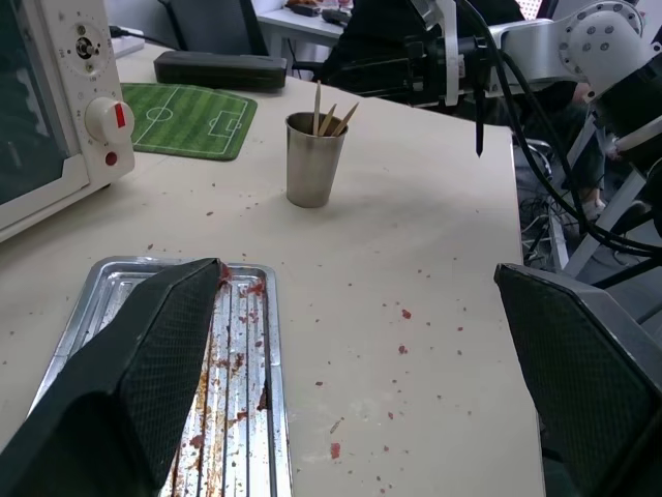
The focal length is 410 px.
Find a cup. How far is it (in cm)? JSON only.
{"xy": [313, 155], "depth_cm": 39.6}
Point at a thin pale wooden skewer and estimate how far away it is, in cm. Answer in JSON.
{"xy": [316, 118], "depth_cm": 40.9}
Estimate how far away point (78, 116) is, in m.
0.318
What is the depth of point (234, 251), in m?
0.356
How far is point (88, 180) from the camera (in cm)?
34.7
